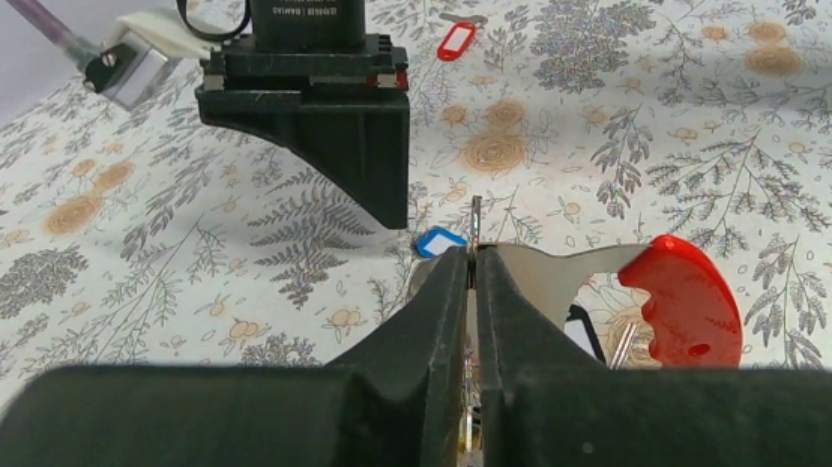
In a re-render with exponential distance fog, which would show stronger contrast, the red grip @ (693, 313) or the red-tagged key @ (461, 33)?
The red grip
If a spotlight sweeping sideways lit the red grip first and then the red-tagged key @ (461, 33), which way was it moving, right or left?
Left
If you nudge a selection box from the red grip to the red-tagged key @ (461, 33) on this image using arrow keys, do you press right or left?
Left
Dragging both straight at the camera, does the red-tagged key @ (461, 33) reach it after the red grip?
Yes
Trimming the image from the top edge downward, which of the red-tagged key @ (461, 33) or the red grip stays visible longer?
The red grip
